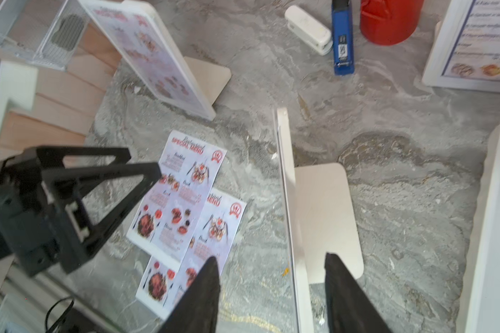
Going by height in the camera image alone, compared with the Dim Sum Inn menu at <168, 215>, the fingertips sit lower.
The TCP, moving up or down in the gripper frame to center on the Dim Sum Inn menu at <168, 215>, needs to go 23.9 cm down.
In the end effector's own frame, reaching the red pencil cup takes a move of 15.6 cm right, 8.9 cm up and 30.8 cm forward.
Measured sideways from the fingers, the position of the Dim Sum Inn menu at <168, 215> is 20.1 cm left.
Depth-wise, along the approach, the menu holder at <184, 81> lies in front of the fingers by 32.0 cm.
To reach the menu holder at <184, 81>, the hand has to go left.
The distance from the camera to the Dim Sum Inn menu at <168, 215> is 44.6 cm.
